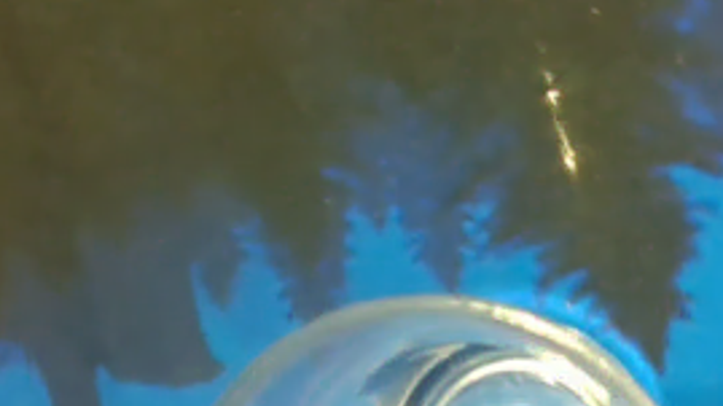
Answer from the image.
**From the camera, how far is the spot at pixel (434, 205)? Report lengths in inches.**
12.8 inches.

**From this vantage point, how far off is the spot at pixel (100, 262)? Report lengths in inches.**
13.5 inches, roughly.

**23 inches: is the spot at pixel (81, 393) farther than that from the camera?**
no

**Length of the straight line joining the spot at pixel (434, 205) and the spot at pixel (81, 393)? Report lengths in inches.**
Roughly 4.4 inches.

**depth of the spot at pixel (460, 168)
Report lengths in inches.**
Maybe 12.8 inches.

**Can you estimate how far the spot at pixel (614, 25) is from the spot at pixel (47, 154)? Report lengths in inches.**
About 6.3 inches apart.

**What's the straight distance from the spot at pixel (108, 125) over to the spot at pixel (100, 262)? Report lengths in inches.**
1.5 inches or so.

**What depth does the camera see the spot at pixel (614, 25) at? Report lengths in inches.**
Around 12.5 inches.

